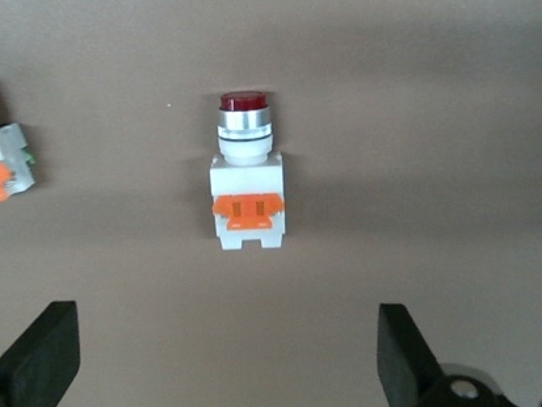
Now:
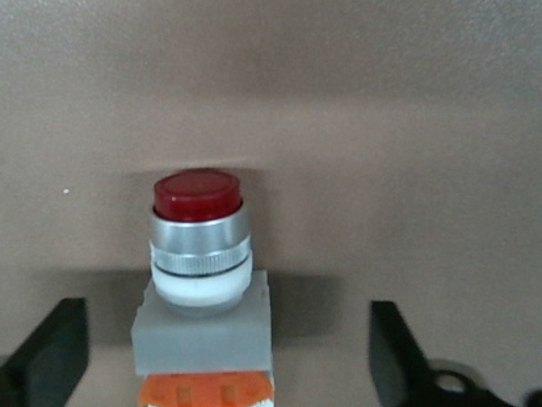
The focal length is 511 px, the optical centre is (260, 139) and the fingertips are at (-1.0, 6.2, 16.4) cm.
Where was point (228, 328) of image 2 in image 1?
[260, 169]
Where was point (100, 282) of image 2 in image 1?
[188, 159]
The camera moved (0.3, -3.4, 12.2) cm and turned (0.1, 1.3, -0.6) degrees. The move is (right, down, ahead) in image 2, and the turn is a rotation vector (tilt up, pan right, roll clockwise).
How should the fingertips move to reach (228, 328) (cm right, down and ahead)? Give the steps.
In image 1: (260, 169)
Lens distortion: small
Corrected for the turn = (260, 169) rotated by (-0.1, -1.3, 0.6) degrees = (248, 170)
Disparity in y = 170 - 328 = -158 px
Pixels from centre = 170 - 139 = 31 px
Depth = (focal length · move down - pixels from centre · move ahead) / disparity = (511 · (-3.4) - 31 · 12.2) / (-158) = (-1737.4 - 378.2) / (-158) = -2115.6 / (-158) = 13.4 cm
Right of the camera = (x - centre x) · depth / focal length = (228 - 260) · 13.4 / 511 = -0.8 cm
Down from the camera = (y - centre y) · depth / focal length = (328 - 139) · 13.4 / 511 = 5.0 cm
Offset = (right, down, depth) - fingertips = (-0.8, 5.0, 13.4) - (-1.0, 6.2, 16.4) = (0.2, -1.2, -3.0) cm
Between the fingers? maybe
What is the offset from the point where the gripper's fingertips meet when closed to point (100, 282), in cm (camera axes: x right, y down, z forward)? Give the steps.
In image 1: (188, 159)
Lens distortion: small
Corrected for the turn = (188, 159) rotated by (-0.1, -1.3, 0.6) degrees = (176, 159)
Disparity in y = 159 - 282 = -123 px
Pixels from centre = 159 - 139 = 20 px
Depth = (focal length · move down - pixels from centre · move ahead) / disparity = (511 · (-3.4) - 20 · 12.2) / (-123) = (-1737.4 - 244) / (-123) = -1981.4 / (-123) = 16.1 cm
Right of the camera = (x - centre x) · depth / focal length = (100 - 260) · 16.1 / 511 = -5.0 cm
Down from the camera = (y - centre y) · depth / focal length = (282 - 139) · 16.1 / 511 = 4.5 cm
Offset = (right, down, depth) - fingertips = (-5.0, 4.5, 16.1) - (-1.0, 6.2, 16.4) = (-4.0, -1.7, -0.3) cm
Between the fingers? maybe
